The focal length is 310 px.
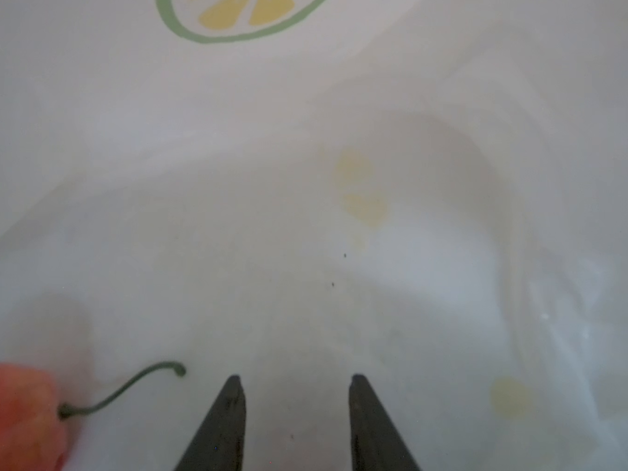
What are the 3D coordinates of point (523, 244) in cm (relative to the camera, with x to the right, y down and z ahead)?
(8.3, 0.3, 13.0)

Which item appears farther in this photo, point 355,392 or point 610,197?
point 610,197

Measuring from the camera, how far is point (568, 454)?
107 millimetres

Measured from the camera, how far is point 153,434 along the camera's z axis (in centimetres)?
10.4

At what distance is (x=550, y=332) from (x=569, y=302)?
0.046 ft

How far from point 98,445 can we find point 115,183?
9.5cm

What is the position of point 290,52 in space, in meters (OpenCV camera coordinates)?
(-0.014, -0.099, 0.174)

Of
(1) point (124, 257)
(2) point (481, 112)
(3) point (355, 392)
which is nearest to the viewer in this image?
(3) point (355, 392)

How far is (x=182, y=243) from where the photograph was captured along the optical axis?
0.126 meters

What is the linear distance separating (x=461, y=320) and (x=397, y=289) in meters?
0.024

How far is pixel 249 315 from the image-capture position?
11.8 cm

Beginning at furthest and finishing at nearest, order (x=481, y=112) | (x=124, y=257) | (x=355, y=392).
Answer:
(x=481, y=112) → (x=124, y=257) → (x=355, y=392)

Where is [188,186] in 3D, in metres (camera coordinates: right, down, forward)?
(-0.056, -0.021, 0.136)

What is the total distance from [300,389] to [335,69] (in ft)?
0.485

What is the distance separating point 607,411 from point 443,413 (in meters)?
0.053

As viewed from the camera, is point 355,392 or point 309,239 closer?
point 355,392

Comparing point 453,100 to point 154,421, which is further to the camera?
point 453,100

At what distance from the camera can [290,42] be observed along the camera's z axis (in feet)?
0.583

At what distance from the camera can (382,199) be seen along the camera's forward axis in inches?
5.34

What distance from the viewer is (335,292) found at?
0.399 ft

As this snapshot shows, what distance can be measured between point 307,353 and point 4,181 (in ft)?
0.510

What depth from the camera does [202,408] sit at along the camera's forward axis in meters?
0.107

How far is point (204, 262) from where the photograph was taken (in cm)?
12.4
